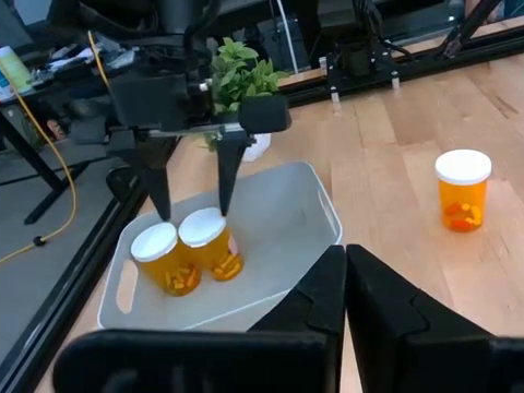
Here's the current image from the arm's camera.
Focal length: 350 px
- Camera-to-cap at pixel <153, 245> range, in centimetres? Tell me briefly.
- Around 33.4 centimetres.
- need width of the cap at pixel <153, 245>
Use centimetres. Tell me briefly.
- The cap at pixel <153, 245>: about 4.6 centimetres.
- How long is the orange pill bottle at pixel <464, 165> in actual size, in centimetres? Tell me briefly.
- Probably 7.5 centimetres.
